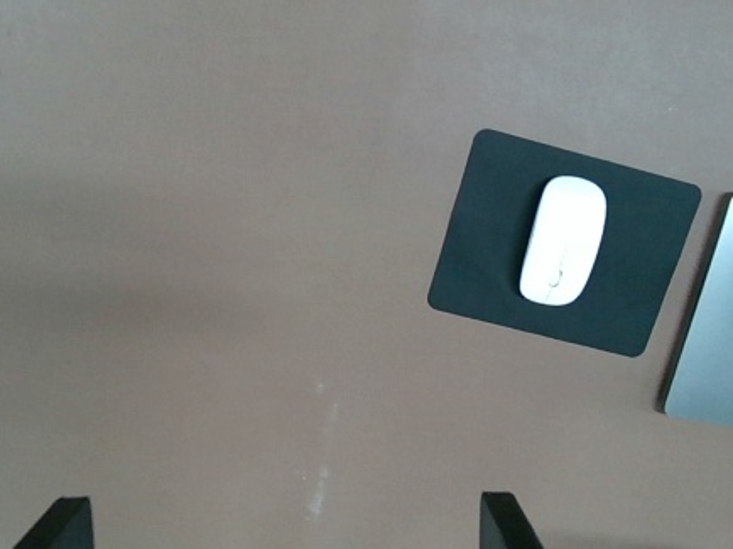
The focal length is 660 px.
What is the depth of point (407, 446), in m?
0.613
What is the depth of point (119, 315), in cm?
58.0
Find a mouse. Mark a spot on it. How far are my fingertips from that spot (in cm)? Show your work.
Where the fingertips would meet: pixel (290, 506), depth ≈ 16.4 cm
Mouse: pixel (571, 213), depth ≈ 54.7 cm
Forward = object depth − fingertip depth = 54.7 − 16.4 = 38.3 cm
Right of the fingertips ≈ 21.2 cm
Down from the fingertips ≈ -10.0 cm
Total distance = √(forward² + right² + down²) = √(38.3² + 21.2² + (-10.0)²) = 44.9 cm
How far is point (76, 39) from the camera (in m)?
0.529
